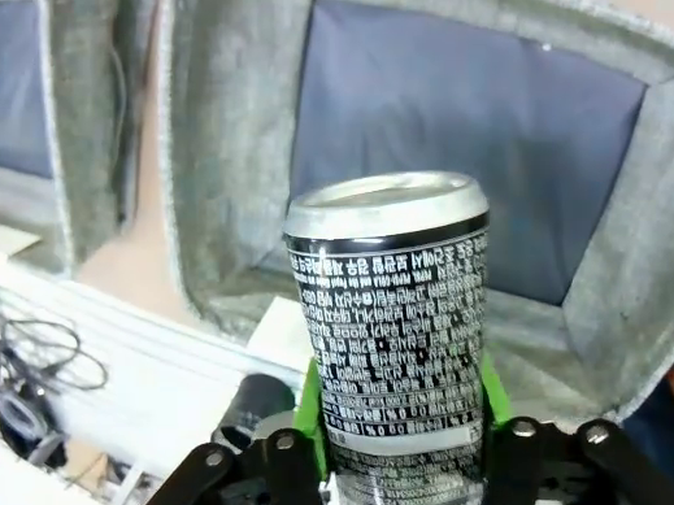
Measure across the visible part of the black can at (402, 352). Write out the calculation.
Physical size ≈ 4.0 cm
Edges: (314, 357), (483, 349)
Apparent size = √((483 − 314)² + (357 − 349)²) = 169 px
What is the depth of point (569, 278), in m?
0.311
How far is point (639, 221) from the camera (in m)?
0.262
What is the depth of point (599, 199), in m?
0.283
